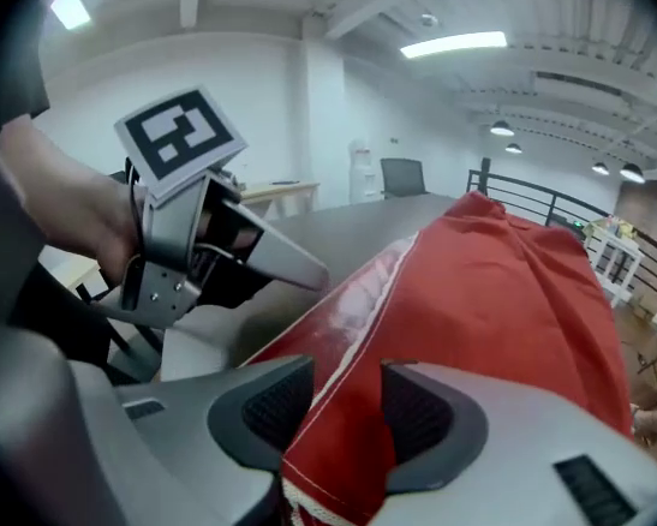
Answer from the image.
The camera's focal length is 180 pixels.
**Check the photo: how much farther is point (x=432, y=169) than point (x=210, y=172)? Spell it out.**
three hundred sixty-six centimetres

**Check the photo: how much farther is point (x=344, y=189) than point (x=288, y=155)? Spell it out.**
fifty centimetres

**Check the photo: how much farther is point (x=392, y=144) than point (x=275, y=151)? Spell it out.**
eighty-six centimetres

**Looking at this photo, what's the depth of point (x=374, y=149)? Spell it out.**
two hundred seventy-four centimetres

**How far is point (x=210, y=172) to point (x=374, y=149)? Spell it out.**
three hundred thirty-four centimetres

